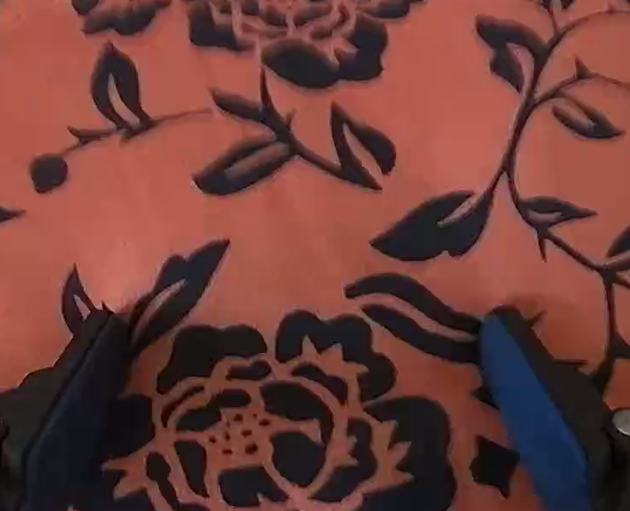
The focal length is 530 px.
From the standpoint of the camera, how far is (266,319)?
0.114 m

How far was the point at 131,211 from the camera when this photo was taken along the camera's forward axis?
0.125 metres

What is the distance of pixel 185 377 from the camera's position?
0.362 ft

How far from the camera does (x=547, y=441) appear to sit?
0.267ft

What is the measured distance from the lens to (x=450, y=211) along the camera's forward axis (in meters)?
0.122

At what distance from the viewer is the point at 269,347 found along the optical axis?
0.112m

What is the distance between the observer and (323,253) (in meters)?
0.119

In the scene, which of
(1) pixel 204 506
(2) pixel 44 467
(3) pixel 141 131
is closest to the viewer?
(2) pixel 44 467

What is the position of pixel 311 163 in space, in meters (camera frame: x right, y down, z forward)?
(-0.001, -0.023, 0.129)

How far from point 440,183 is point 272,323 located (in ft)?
0.172

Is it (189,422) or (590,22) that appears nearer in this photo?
(189,422)

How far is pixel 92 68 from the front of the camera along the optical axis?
0.144 metres

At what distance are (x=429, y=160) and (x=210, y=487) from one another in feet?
0.300

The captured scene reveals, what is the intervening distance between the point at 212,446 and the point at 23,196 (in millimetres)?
82

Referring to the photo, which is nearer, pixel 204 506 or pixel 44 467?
pixel 44 467

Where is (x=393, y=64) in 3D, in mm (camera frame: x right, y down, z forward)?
(22, -53, 141)

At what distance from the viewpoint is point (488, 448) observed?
103 millimetres

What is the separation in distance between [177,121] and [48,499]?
10.0cm

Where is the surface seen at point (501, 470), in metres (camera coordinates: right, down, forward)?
(0.039, 0.047, 0.101)

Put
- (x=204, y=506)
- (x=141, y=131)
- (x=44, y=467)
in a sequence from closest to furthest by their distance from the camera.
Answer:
(x=44, y=467), (x=204, y=506), (x=141, y=131)

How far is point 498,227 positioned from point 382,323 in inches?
1.43

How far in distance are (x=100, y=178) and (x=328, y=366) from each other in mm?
75

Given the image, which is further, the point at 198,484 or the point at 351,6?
the point at 351,6
